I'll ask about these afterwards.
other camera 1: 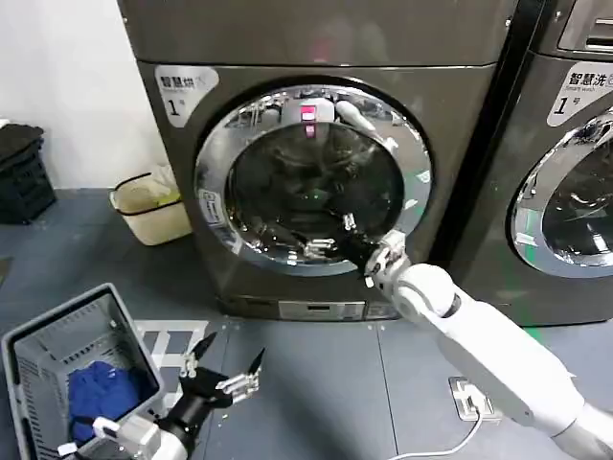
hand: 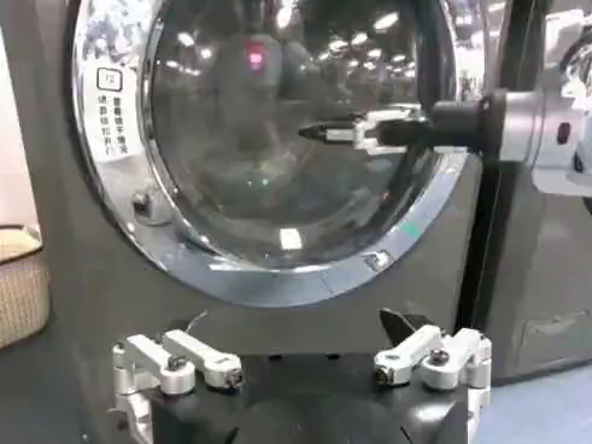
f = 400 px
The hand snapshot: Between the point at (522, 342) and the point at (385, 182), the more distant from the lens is the point at (522, 342).
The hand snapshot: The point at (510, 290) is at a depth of 30.9 inches.
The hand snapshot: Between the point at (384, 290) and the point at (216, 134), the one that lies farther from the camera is the point at (384, 290).
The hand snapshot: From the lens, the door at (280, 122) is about 21.3 inches away.
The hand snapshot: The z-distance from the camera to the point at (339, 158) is 22.6 inches.
